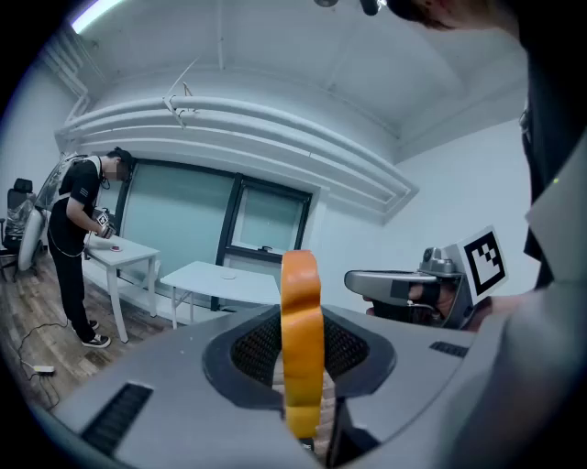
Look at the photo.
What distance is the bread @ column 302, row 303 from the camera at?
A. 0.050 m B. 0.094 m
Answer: B
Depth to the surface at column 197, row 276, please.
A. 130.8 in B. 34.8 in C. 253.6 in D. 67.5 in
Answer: B
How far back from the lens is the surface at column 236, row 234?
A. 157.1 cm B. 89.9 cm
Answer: A
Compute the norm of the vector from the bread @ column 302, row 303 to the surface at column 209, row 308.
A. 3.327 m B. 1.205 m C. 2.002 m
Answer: C
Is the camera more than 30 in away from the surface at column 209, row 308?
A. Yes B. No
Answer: A
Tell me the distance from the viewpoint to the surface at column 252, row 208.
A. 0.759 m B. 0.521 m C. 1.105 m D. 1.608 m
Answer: D
